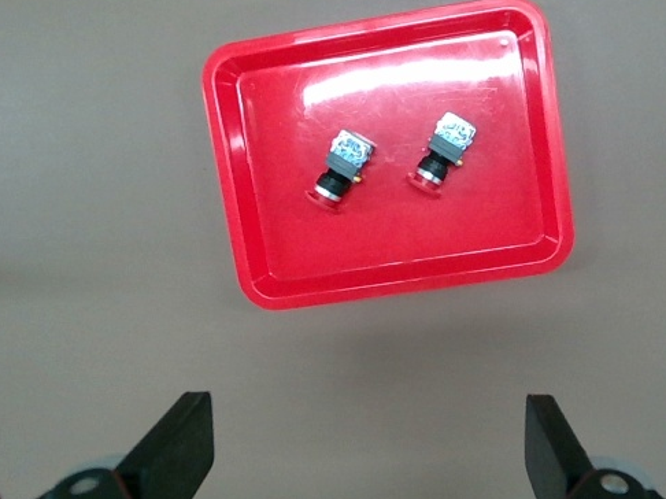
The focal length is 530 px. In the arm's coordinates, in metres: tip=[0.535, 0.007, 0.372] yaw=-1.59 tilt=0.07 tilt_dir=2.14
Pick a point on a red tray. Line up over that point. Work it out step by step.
Red tray: at (400, 247)
Going straight down, the gripper lands at: (417, 217)
Gap right in the image ≈ -0.017 m
Gap up in the image ≈ -0.030 m
Image right, in the arm's axes = (cos(yaw), sin(yaw)) = (cos(-1.59), sin(-1.59)) = (-0.019, -1.000)
Image up, in the arm's axes = (-sin(yaw), cos(yaw)) = (1.000, -0.019)
Move = gap right × image right + gap up × image up = -0.017 × (-0.019, -1.000) + (-0.030) × (1.000, -0.019) = (-0.030, 0.018) m
New position = tip + move = (0.535, 0.007) + (-0.030, 0.018) = (0.505, 0.025) m
Length of the move = √((-0.030)² + 0.018²) = 0.035 m
Lined up before the move (within 0.02 m)? 0.035 ≥ 0.02, so no
